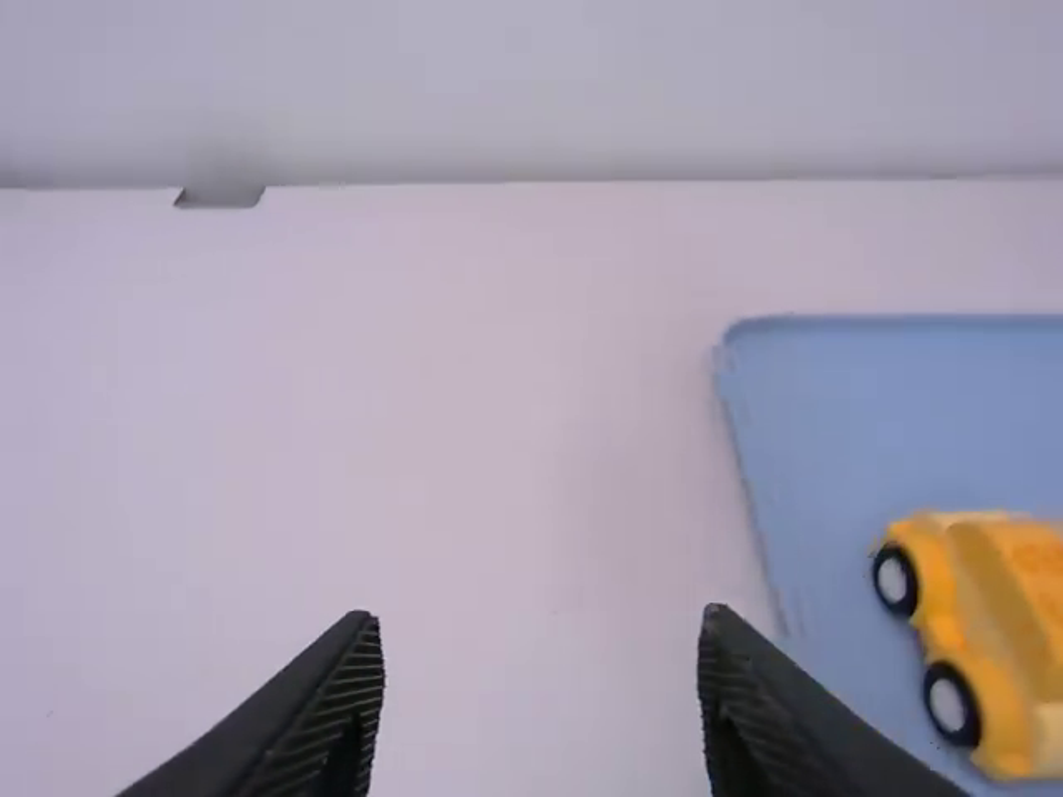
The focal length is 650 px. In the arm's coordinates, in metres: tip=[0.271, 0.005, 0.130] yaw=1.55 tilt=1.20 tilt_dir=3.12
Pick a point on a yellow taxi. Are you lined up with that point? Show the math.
Yellow taxi: pixel (980, 640)
Going straight down, the gripper lands: below the image
Error right in the image ≈ 0.156 m
Error up in the image ≈ 0.056 m
Image right, in the arm's axes = (cos(yaw), sin(yaw)) = (cos(1.55), sin(1.55)) = (0.021, 1.000)
Image up, in the arm's axes = (-sin(yaw), cos(yaw)) = (-1.000, 0.021)
Move = error right × image right + error up × image up = 0.156 × (0.021, 1.000) + 0.056 × (-1.000, 0.021) = (-0.053, 0.157) m
Goal = tip + move = (0.271, 0.005) + (-0.053, 0.157) = (0.218, 0.162) m
Length of the move = √((-0.053)² + 0.157²) = 0.166 m
Lined up (within 0.02 m)? 0.166 ≥ 0.02, so no
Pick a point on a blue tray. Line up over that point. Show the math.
Blue tray: pixel (829, 399)
Going straight down, the gripper lands: below the image
Error right in the image ≈ 0.156 m
Error up in the image ≈ 0.202 m
Image right, in the arm's axes = (cos(yaw), sin(yaw)) = (cos(1.55), sin(1.55)) = (0.021, 1.000)
Image up, in the arm's axes = (-sin(yaw), cos(yaw)) = (-1.000, 0.021)
Move = error right × image right + error up × image up = 0.156 × (0.021, 1.000) + 0.202 × (-1.000, 0.021) = (-0.199, 0.160) m
Goal = tip + move = (0.271, 0.005) + (-0.199, 0.160) = (0.072, 0.165) m
Length of the move = √((-0.199)² + 0.160²) = 0.255 m
Already lined up (within 0.02 m)? 0.255 ≥ 0.02, so no
